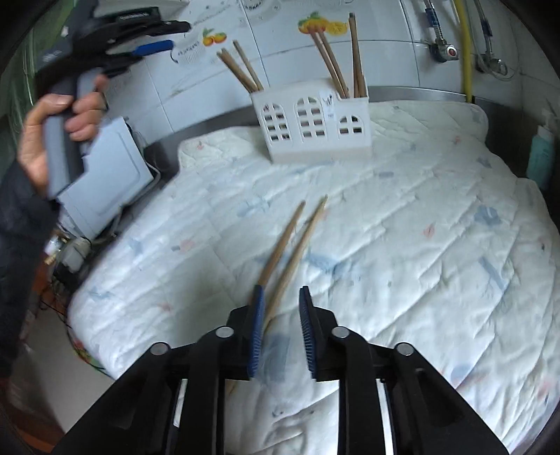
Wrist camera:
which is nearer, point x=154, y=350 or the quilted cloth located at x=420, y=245 point x=154, y=350
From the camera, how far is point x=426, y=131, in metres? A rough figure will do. 0.33 metres
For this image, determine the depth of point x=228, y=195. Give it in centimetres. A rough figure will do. 34 centimetres
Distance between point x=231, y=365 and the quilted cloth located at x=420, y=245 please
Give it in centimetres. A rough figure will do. 19 centimetres
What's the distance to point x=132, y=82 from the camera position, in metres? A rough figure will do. 0.42 metres
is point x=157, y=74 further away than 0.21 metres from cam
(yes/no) yes
